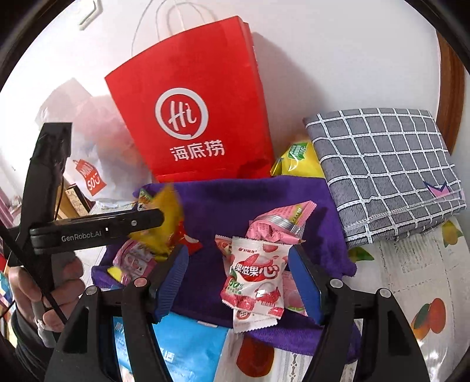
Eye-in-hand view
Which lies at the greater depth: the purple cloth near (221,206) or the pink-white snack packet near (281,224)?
the purple cloth

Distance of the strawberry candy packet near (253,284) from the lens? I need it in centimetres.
15cm

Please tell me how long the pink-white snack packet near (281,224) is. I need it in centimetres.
7cm

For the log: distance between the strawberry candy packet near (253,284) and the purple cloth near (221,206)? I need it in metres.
0.17m

